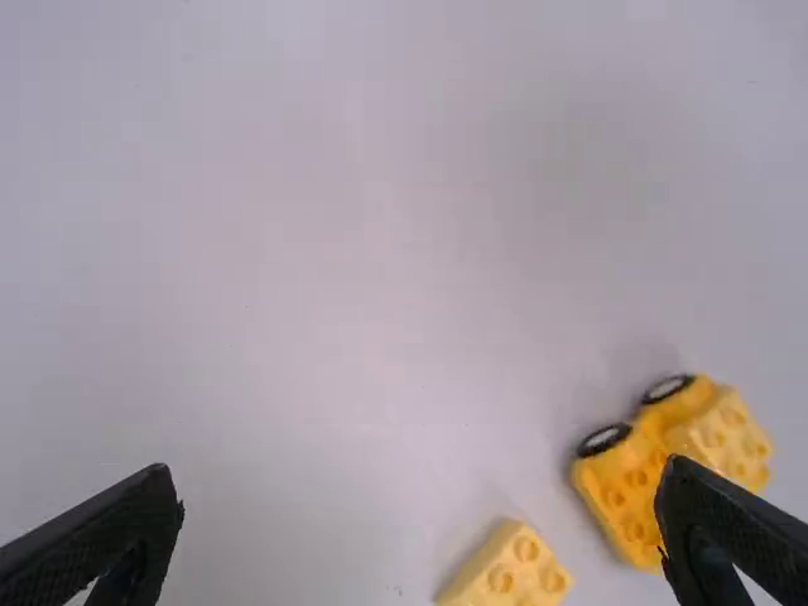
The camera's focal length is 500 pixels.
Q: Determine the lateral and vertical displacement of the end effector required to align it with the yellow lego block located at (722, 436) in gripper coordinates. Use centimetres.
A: right: 14.0cm, then down: 7.8cm
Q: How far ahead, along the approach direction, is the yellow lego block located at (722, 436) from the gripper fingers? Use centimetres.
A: about 10.5cm
